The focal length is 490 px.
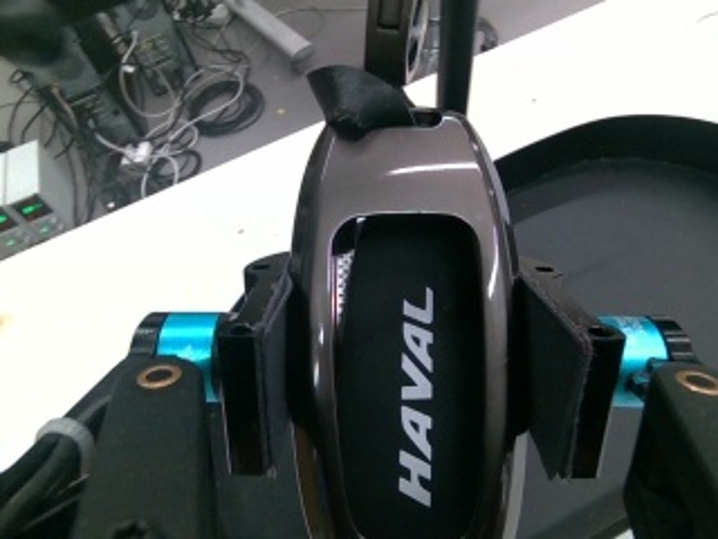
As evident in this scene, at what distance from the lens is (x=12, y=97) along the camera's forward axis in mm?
1578

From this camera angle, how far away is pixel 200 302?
0.270 meters

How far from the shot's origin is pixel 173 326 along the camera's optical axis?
0.079m

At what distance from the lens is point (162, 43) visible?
1.369 m

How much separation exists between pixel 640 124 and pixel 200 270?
251 mm

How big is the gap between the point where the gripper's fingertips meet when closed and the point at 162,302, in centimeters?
19.8

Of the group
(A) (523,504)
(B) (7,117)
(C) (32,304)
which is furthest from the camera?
(B) (7,117)

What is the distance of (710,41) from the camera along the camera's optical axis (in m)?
0.315

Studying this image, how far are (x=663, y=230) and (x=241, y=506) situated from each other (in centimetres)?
23.6

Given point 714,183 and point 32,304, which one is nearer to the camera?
point 714,183

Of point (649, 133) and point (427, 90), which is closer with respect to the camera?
point (649, 133)

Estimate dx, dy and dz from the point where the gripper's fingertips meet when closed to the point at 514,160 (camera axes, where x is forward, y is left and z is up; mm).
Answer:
(137, -72, 63)

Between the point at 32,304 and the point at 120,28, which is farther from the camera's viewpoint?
the point at 120,28

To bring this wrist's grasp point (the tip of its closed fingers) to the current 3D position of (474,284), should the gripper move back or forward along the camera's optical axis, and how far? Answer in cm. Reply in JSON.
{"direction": "back", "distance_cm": 3.0}

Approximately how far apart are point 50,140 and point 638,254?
5.302 ft

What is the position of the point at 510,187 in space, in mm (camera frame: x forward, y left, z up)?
(264, -82, 44)

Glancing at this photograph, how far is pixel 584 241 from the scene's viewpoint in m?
0.247

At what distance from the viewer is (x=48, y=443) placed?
0.205 feet

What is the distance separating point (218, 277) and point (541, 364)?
23.0cm

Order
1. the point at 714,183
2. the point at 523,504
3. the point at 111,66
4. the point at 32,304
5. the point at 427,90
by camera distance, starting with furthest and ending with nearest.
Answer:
the point at 111,66 → the point at 427,90 → the point at 32,304 → the point at 714,183 → the point at 523,504

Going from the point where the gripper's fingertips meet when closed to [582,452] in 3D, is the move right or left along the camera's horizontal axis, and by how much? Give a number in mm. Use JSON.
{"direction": "right", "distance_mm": 25}

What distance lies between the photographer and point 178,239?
0.305 meters

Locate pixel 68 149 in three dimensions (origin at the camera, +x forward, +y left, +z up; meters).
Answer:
(1.360, 0.825, 0.341)

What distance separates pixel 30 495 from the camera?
0.055m

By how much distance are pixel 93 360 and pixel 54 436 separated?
0.217m

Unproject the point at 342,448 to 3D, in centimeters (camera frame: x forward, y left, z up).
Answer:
(8.1, 0.3, -3.0)

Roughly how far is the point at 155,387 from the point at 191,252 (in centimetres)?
24.4
